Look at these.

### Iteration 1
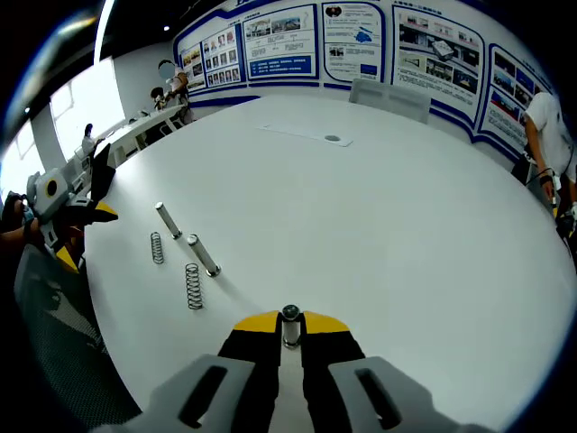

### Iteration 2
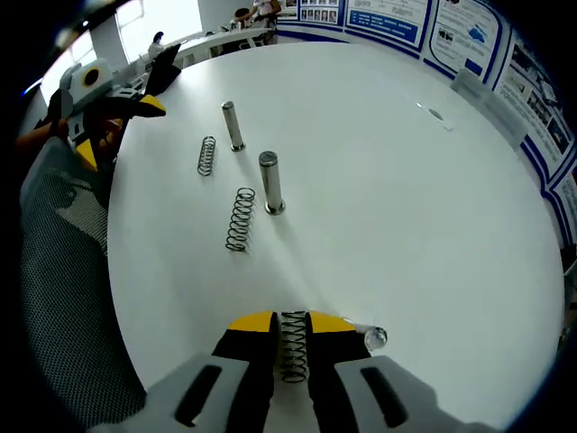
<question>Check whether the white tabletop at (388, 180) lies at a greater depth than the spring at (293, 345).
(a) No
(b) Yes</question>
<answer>b</answer>
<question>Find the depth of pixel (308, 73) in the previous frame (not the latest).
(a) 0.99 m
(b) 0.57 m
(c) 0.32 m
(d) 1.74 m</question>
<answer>d</answer>
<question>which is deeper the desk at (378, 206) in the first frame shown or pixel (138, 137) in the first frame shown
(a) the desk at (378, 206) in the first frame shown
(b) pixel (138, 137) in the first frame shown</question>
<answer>b</answer>
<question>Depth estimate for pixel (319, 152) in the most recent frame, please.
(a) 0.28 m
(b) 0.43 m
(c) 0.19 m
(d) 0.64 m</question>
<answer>c</answer>
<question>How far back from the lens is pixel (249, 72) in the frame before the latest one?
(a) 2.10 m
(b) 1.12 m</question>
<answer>a</answer>
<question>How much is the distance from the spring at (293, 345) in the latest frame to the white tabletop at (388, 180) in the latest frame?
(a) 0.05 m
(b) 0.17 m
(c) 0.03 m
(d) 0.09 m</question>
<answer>b</answer>
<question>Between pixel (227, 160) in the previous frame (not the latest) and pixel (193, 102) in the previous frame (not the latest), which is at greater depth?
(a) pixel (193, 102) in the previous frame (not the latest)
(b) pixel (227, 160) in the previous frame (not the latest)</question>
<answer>a</answer>
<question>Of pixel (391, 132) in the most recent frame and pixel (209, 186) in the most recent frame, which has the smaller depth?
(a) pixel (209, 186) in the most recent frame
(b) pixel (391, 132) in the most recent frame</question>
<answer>a</answer>
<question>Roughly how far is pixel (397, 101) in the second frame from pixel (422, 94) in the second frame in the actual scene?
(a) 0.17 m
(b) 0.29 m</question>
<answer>a</answer>
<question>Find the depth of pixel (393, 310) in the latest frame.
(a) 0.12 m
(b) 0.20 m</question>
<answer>a</answer>
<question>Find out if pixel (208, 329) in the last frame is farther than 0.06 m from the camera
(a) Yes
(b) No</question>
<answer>a</answer>
